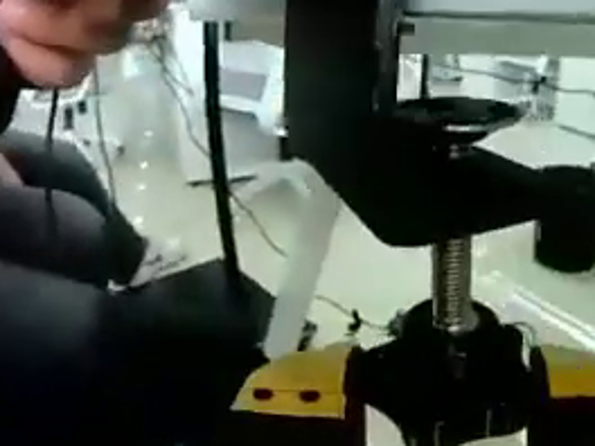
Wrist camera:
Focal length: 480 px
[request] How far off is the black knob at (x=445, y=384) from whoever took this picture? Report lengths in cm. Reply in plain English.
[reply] In this image, the depth of the black knob at (x=445, y=384) is roughly 9.0 cm.
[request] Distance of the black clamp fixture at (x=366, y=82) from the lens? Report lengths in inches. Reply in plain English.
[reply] The black clamp fixture at (x=366, y=82) has a depth from the camera of 2.0 in.
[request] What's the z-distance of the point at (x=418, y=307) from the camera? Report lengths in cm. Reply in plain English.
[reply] Seen from the camera, the point at (x=418, y=307) lies at a depth of 10.1 cm.
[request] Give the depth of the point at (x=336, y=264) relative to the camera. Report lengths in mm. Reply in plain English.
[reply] The camera is separated from the point at (x=336, y=264) by 1375 mm.
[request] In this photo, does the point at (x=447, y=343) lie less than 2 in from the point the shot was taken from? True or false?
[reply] false
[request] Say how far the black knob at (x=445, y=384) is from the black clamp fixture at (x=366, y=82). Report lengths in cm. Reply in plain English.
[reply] The actual distance between the black knob at (x=445, y=384) and the black clamp fixture at (x=366, y=82) is close to 6.6 cm.
